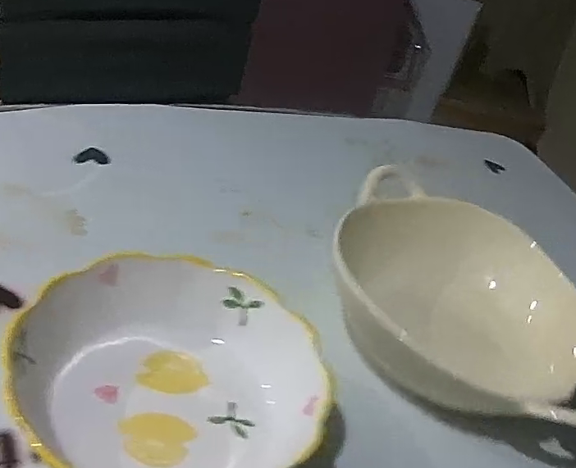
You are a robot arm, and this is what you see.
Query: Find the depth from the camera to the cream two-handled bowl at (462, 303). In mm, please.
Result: 369 mm
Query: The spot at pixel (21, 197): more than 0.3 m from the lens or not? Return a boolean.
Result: true
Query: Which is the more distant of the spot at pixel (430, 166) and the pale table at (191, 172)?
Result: the spot at pixel (430, 166)
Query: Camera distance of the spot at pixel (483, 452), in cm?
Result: 30.3 cm
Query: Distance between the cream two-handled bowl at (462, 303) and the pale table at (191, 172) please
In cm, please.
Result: 22.2 cm
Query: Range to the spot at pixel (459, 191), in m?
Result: 0.555 m
